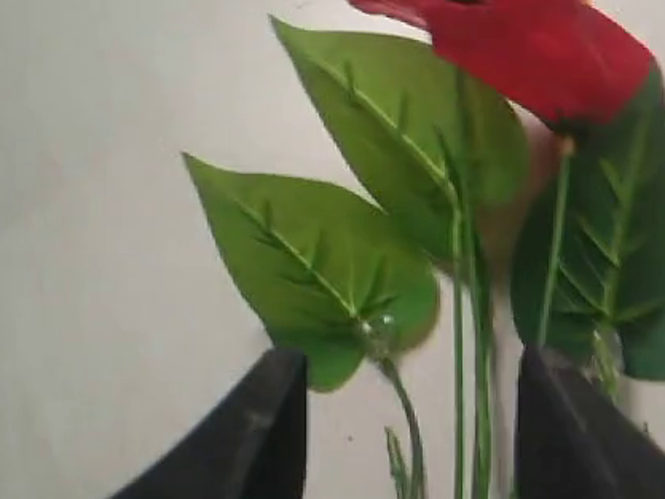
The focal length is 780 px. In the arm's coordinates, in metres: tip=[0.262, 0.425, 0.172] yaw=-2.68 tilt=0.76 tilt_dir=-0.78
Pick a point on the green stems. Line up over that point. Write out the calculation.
Green stems: at (482, 469)
Where the gripper would land: (552, 456)
Error right in the image ≈ -0.025 m
Error up in the image ≈ -0.005 m
Image right, in the arm's axes = (cos(yaw), sin(yaw)) = (cos(-2.68), sin(-2.68)) = (-0.895, -0.445)
Image up, in the arm's axes = (-sin(yaw), cos(yaw)) = (0.445, -0.895)
Move = error right × image right + error up × image up = -0.025 × (-0.895, -0.445) + (-0.005) × (0.445, -0.895) = (0.020, 0.016) m
New position = tip + move = (0.262, 0.425) + (0.020, 0.016) = (0.282, 0.441) m
Distance to move = √(0.020² + 0.016²) = 0.026 m
Lined up already (within 0.02 m)? 0.026 ≥ 0.02, so no
